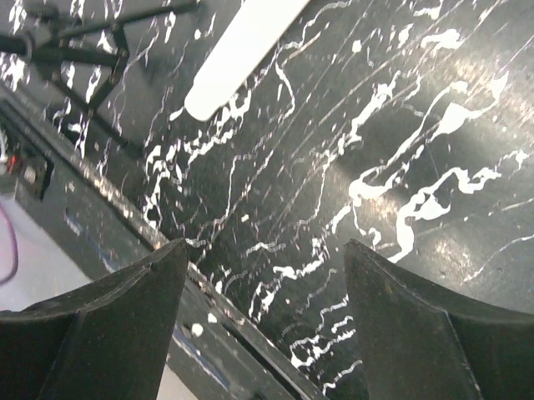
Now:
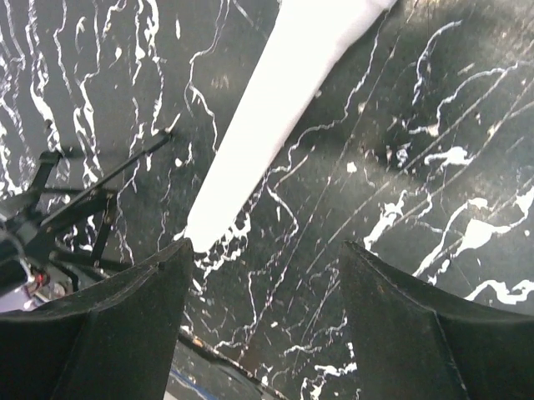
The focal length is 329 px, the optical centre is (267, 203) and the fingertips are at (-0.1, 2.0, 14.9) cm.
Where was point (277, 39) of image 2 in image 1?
out of view
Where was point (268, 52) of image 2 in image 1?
out of view
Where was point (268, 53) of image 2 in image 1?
out of view
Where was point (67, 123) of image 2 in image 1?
out of view
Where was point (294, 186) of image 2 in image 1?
[301, 63]
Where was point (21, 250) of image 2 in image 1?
[30, 52]
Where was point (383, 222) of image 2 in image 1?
[373, 104]
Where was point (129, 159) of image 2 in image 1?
[153, 9]
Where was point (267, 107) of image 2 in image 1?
out of view
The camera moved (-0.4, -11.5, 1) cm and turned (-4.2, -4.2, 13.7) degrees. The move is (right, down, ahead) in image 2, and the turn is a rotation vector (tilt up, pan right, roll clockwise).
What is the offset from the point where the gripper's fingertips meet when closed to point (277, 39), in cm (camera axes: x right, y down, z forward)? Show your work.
Same point in image 1: out of view, so can't triangulate
Depth ~ 15.7 cm
Right of the camera = (x - centre x) * depth / focal length = (277 - 267) * 15.7 / 329 = 0.5 cm
Down from the camera = (y - centre y) * depth / focal length = (39 - 203) * 15.7 / 329 = -7.8 cm
From the fingertips = (right, down, depth) - fingertips = (0.5, -7.8, 15.7) - (-0.1, 2.0, 14.9) = (0.6, -9.8, 0.8) cm
Would closing now pinch that exact spot? no
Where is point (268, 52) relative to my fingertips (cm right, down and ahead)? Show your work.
Same point in image 1: out of view, so can't triangulate
Depth ~ 16.4 cm
Right of the camera = (x - centre x) * depth / focal length = (268 - 267) * 16.4 / 329 = 0.0 cm
Down from the camera = (y - centre y) * depth / focal length = (52 - 203) * 16.4 / 329 = -7.5 cm
From the fingertips = (right, down, depth) - fingertips = (0.0, -7.5, 16.4) - (-0.1, 2.0, 14.9) = (0.1, -9.5, 1.5) cm
Would closing now pinch that exact spot? no
